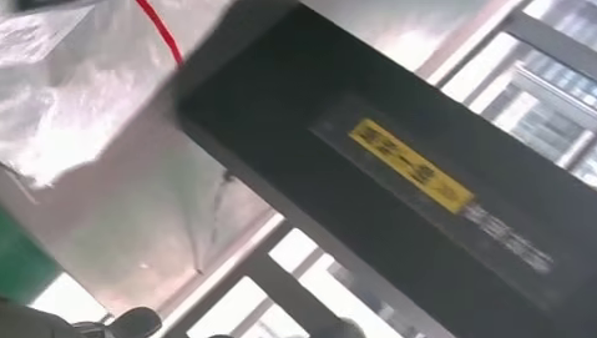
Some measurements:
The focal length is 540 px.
Of the spot at pixel column 497, row 329 and the spot at pixel column 363, row 155, nearest the camera position is the spot at pixel column 497, row 329.
The range offset of the spot at pixel column 257, row 297 beyond the spot at pixel column 495, row 237 is 2053 millimeters.
The spot at pixel column 379, row 122 lies at roughly 377 millimeters from the camera.
The distance from the camera to the spot at pixel column 299, row 198 is 348 millimeters.
The spot at pixel column 453, row 218 is at a depth of 342 millimeters.
